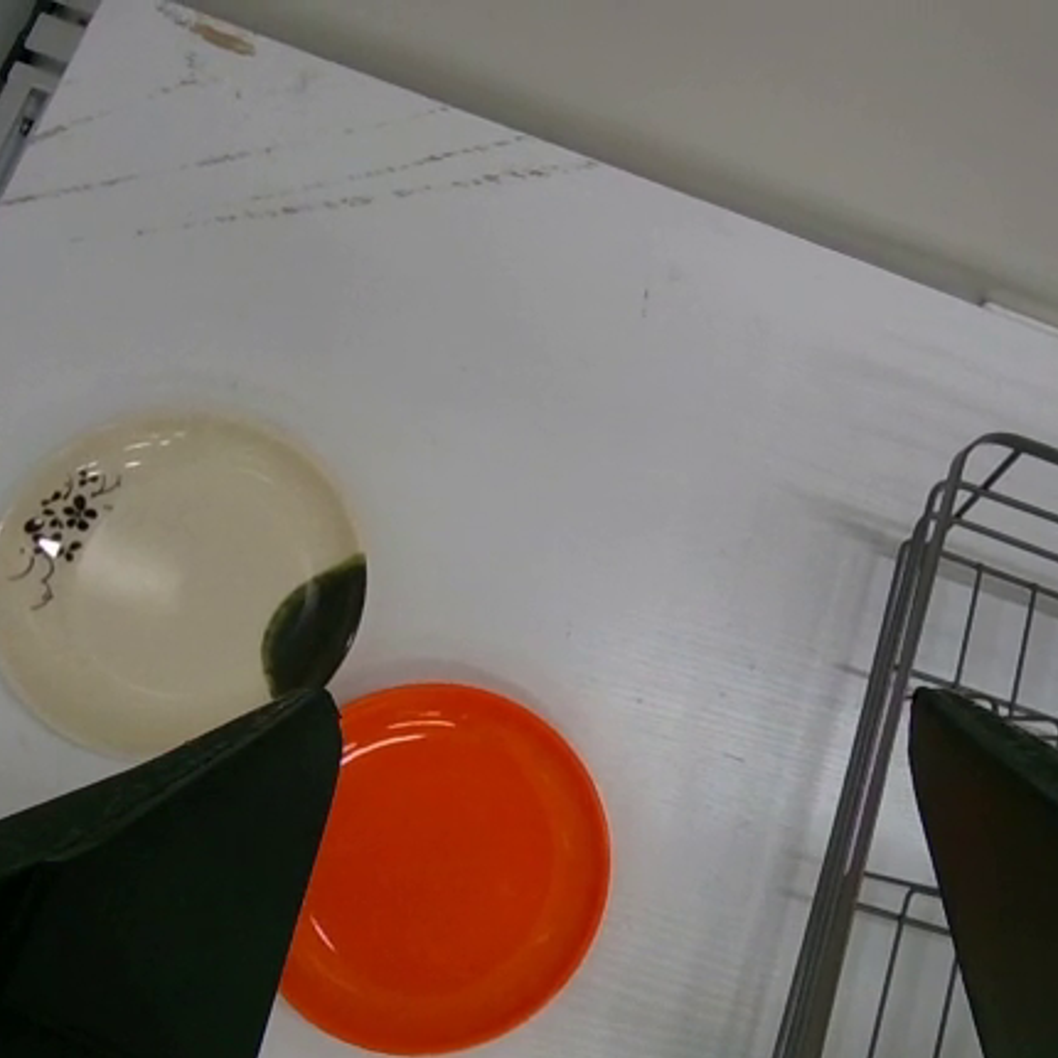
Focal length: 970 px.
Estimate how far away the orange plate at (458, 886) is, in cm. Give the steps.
Real span ~ 15.0 cm
Edge pixels: (418, 1054), (498, 697)
Span in the image = sqrt((498 - 418)**2 + (1054 - 697)**2) = 366 px
Depth = focal length * real span / span in the image = 970 * 15.0 / 366 = 39.8 cm
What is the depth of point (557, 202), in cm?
48.6
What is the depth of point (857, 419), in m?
0.50
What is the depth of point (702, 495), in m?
0.47
